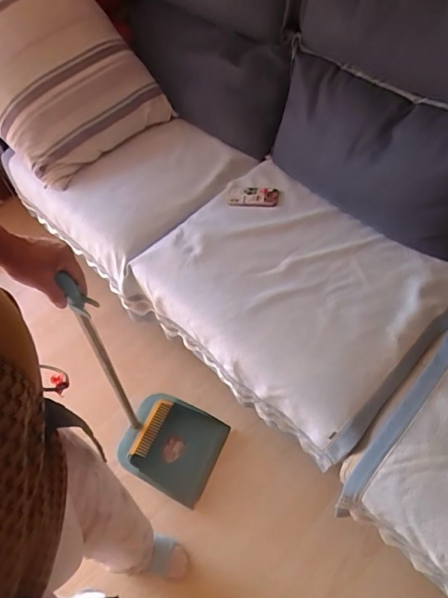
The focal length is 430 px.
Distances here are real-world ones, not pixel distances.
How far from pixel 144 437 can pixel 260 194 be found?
0.788 meters

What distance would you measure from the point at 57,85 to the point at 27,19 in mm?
186

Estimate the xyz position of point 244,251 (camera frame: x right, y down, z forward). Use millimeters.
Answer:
(57, -127, 1179)

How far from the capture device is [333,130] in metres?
1.182

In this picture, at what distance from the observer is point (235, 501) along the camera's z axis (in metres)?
1.221

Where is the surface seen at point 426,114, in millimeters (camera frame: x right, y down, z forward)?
(467, -422, 1016)

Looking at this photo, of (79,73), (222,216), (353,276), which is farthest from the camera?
(79,73)

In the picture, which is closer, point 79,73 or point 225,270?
point 225,270

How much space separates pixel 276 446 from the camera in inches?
51.02

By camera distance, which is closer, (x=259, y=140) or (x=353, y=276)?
(x=353, y=276)

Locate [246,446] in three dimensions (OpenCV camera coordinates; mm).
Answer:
(72, 454, 1296)

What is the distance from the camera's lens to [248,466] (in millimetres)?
1267

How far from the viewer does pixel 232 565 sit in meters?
1.121

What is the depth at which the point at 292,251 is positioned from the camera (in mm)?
1181

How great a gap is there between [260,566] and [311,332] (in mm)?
651

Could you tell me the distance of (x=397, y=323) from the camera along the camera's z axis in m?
1.029

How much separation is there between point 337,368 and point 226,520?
22.57 inches

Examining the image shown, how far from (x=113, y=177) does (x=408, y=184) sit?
91.8 centimetres

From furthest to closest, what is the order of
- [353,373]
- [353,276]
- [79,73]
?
[79,73], [353,276], [353,373]

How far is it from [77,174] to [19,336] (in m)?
1.253

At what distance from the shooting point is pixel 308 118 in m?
1.225

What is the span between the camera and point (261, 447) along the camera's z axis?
1.296 meters

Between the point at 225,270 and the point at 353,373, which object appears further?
the point at 225,270
